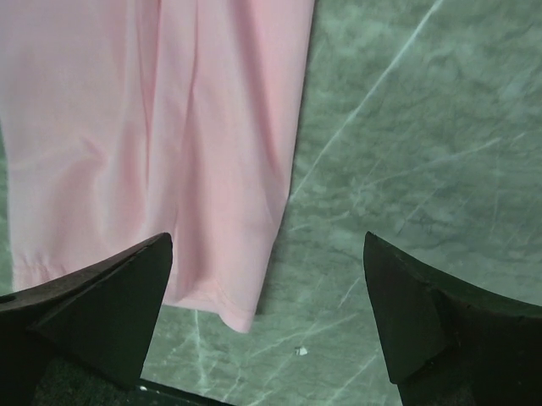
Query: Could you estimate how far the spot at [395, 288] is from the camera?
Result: 4.2in
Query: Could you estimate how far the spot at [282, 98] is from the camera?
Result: 8.7in
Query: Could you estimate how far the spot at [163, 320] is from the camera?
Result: 10.8in
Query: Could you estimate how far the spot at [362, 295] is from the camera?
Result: 9.8in
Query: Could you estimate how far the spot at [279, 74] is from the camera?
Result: 8.5in
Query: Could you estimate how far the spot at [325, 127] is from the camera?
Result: 8.7in
